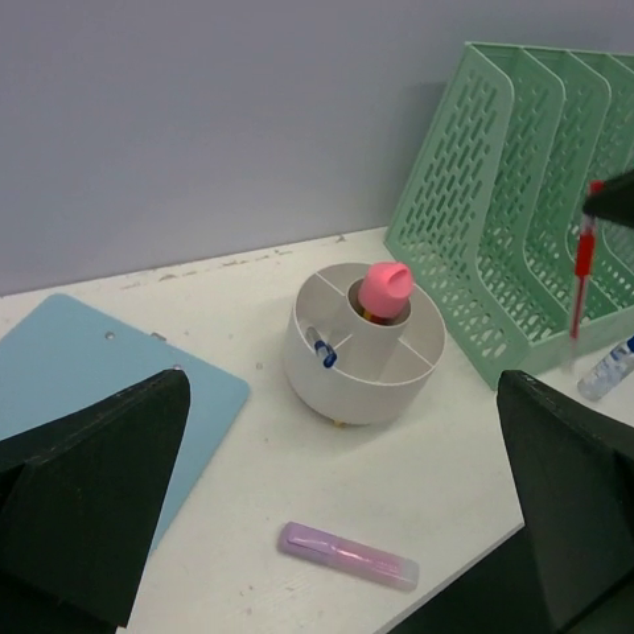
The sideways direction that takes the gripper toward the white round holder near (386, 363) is right.
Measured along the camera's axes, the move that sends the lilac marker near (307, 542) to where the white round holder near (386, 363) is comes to 7 centimetres right, 14 centimetres up and 8 centimetres forward.
